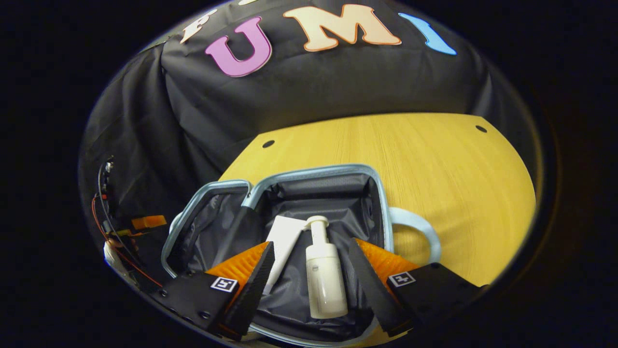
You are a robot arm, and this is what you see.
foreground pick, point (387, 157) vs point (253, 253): point (253, 253)
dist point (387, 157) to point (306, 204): 25cm
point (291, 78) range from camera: 48cm
